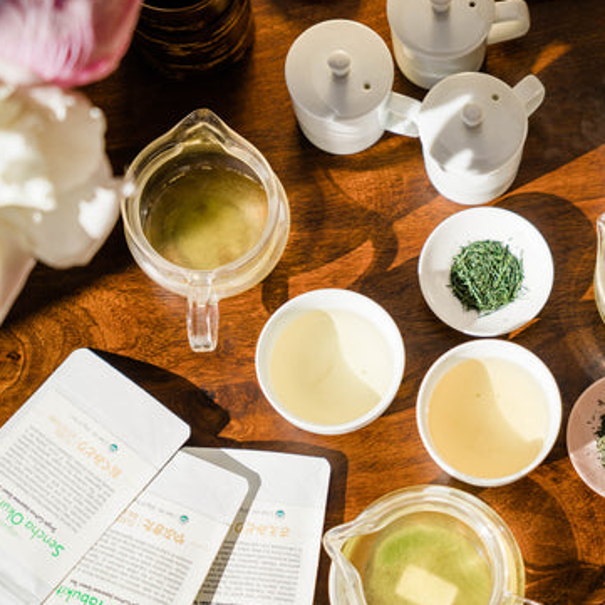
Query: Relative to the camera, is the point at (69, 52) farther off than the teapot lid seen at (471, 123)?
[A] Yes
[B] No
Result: [B]
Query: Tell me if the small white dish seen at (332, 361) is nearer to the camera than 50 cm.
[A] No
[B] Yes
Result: [A]
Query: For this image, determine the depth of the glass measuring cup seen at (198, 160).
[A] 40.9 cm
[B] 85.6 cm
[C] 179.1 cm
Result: [B]
